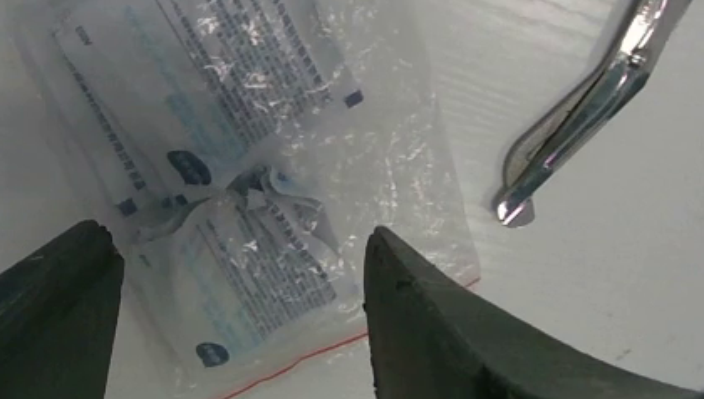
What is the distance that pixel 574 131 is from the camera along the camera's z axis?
7.98 inches

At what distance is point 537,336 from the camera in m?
0.09

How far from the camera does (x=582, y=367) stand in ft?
0.27

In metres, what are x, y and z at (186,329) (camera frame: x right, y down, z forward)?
(-0.042, 0.033, 0.184)

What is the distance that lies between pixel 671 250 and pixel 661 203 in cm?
1.9

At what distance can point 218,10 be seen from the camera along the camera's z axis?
0.495 ft

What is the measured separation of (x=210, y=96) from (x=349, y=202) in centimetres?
4.8

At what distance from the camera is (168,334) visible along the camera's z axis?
18.3cm

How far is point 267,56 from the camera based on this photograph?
16.1 cm

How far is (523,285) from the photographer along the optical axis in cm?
22.3

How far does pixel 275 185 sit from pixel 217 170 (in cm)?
1.6

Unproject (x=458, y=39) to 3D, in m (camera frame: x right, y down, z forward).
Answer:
(0.025, -0.039, 0.180)

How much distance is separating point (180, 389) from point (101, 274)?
2.84 inches

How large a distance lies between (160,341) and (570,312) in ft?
0.42

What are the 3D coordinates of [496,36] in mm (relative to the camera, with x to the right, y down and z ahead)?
(35, -41, 184)

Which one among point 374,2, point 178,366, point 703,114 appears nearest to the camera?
point 374,2

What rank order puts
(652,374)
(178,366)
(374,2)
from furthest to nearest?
(652,374), (178,366), (374,2)

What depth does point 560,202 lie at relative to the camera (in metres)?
0.21

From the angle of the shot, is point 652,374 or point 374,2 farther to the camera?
point 652,374

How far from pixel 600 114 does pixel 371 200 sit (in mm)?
67

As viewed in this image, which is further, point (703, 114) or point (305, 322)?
point (703, 114)

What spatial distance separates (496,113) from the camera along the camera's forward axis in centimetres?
19.4
